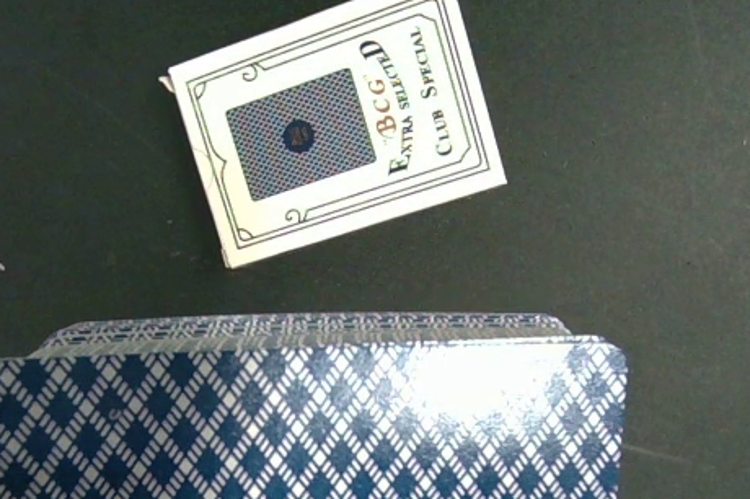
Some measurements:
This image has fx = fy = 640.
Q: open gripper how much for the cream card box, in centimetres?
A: 8.8 cm
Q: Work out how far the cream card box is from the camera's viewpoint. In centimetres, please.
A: 19.1 cm
